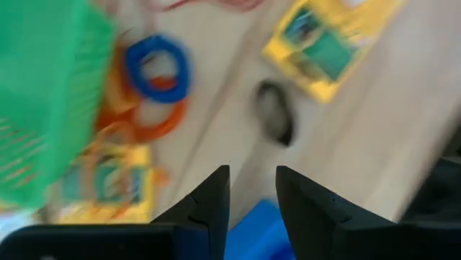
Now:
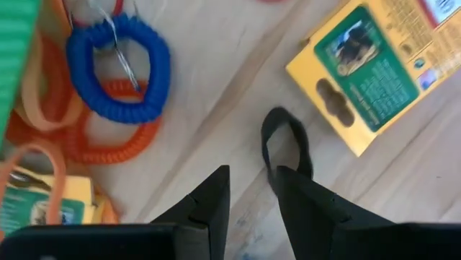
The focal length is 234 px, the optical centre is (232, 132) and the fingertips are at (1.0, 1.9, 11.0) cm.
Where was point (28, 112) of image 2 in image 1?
[111, 100]
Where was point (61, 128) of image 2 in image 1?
[129, 109]
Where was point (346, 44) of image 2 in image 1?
[301, 28]
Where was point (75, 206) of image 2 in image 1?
[137, 173]
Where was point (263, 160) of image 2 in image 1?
[260, 120]
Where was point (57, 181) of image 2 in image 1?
[125, 155]
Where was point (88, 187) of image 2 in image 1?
[144, 158]
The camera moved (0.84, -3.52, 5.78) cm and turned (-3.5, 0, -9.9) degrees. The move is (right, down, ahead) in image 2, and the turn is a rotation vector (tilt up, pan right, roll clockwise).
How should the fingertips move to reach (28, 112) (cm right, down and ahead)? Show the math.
In image 1: (111, 100)
Lens distortion: small
Corrected for the turn = (111, 100) rotated by (3.5, 0, 9.9) degrees = (118, 65)
Parallax in x = 118 - 28 = 90 px
Pixels from centre = 118 - 232 = -114 px
Depth = (focal length * move right - pixels from centre * move ahead) / parallax = (234 * 0.84 - (-114) * 5.78) / 90 = (196.56 - (-658.92)) / 90 = 855.48 / 90 = 9.5 cm
Right of the camera = (x - centre x) * depth / focal length = (28 - 232) * 9.5 / 234 = -8.3 cm
Down from the camera = (y - centre y) * depth / focal length = (112 - 132) * 9.5 / 234 = -0.8 cm
From the fingertips = (right, down, depth) - fingertips = (-8.3, -0.8, 9.5) - (1.0, 1.9, 11.0) = (-9.3, -2.7, -1.5) cm
Between the fingers? no
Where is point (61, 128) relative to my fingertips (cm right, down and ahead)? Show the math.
In image 1: (129, 109)
Lens distortion: small
Corrected for the turn = (129, 109) rotated by (3.5, 0, 9.9) degrees = (135, 77)
Parallax in x = 135 - 61 = 74 px
Pixels from centre = 135 - 232 = -97 px
Depth = (focal length * move right - pixels from centre * move ahead) / parallax = (234 * 0.84 - (-97) * 5.78) / 74 = (196.56 - (-560.66)) / 74 = 757.22 / 74 = 10.2 cm
Right of the camera = (x - centre x) * depth / focal length = (61 - 232) * 10.2 / 234 = -7.5 cm
Down from the camera = (y - centre y) * depth / focal length = (128 - 132) * 10.2 / 234 = -0.2 cm
From the fingertips = (right, down, depth) - fingertips = (-7.5, -0.2, 10.2) - (1.0, 1.9, 11.0) = (-8.5, -2.1, -0.8) cm
Between the fingers? no
